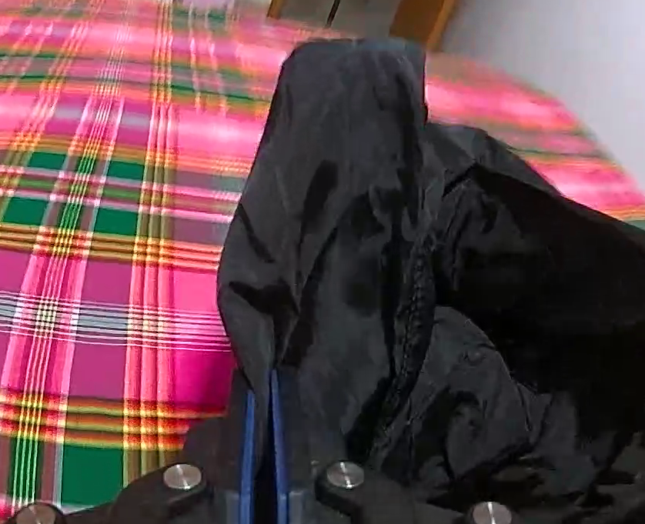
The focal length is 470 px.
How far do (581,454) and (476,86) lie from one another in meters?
0.869

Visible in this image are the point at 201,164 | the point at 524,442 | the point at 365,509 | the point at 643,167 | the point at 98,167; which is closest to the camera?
the point at 365,509

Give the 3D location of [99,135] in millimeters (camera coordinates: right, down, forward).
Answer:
(-215, -125, 413)

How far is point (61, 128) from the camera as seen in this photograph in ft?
1.322

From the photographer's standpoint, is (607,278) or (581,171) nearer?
(607,278)

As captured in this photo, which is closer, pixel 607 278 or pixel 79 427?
pixel 607 278

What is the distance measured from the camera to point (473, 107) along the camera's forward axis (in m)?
0.810

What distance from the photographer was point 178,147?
442 mm

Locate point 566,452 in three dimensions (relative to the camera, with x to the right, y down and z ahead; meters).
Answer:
(0.115, 0.087, 0.185)

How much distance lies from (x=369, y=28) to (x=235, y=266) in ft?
9.716

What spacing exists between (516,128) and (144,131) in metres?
0.651

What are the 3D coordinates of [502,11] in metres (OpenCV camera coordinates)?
(0.900, -1.178, 1.916)

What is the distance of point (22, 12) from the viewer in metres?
0.597

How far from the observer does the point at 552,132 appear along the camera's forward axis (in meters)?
0.817

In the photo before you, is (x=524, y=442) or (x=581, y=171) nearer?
(x=524, y=442)

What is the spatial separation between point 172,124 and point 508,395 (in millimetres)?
421

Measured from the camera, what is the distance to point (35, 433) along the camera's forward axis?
0.674 feet

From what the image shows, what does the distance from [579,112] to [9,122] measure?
173.8cm

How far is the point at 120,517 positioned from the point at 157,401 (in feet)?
0.666

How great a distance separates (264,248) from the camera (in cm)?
11.9

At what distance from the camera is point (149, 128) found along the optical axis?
0.448 m

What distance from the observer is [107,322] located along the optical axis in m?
0.273

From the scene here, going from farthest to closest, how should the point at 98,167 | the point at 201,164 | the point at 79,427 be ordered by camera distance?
the point at 201,164, the point at 98,167, the point at 79,427
